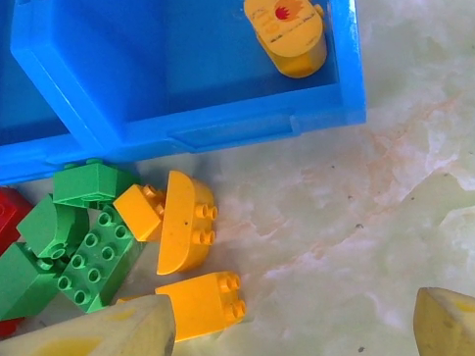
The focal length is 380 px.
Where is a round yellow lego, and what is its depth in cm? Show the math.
Pixel: (286, 25)
Opposite edges: (261, 44), (318, 6)
Size in pixels = √((318 − 261)² + (44 − 6)²) = 69 px
True size ≈ 4.4 cm
Depth = focal length × true size ÷ size in pixels = 380 × 4.4 ÷ 69 = 24.2 cm
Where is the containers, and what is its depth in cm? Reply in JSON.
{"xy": [353, 72], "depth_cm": 18.5}
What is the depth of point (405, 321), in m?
0.22
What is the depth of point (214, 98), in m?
0.28
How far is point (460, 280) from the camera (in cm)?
22.1
